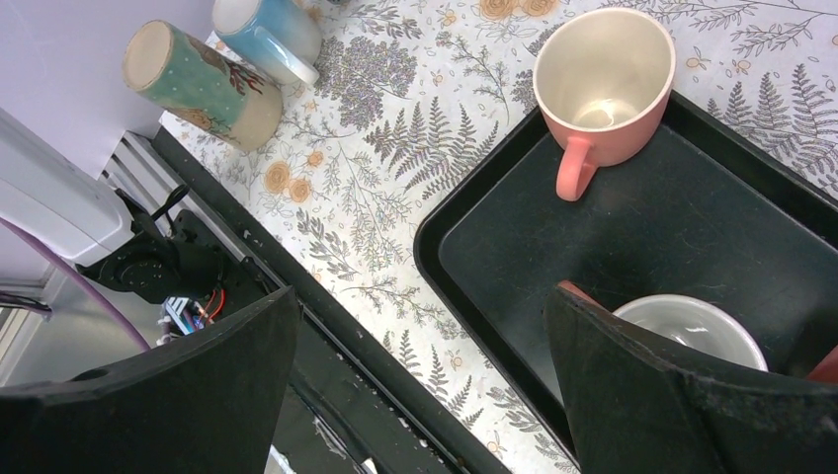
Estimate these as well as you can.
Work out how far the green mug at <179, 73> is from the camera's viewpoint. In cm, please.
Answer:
40.3 cm
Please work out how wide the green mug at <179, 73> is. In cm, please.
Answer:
7.7 cm
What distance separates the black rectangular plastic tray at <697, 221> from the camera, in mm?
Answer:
314 mm
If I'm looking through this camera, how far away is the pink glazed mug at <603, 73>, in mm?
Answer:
313 mm
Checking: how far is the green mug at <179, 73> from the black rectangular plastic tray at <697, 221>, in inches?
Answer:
18.4 in
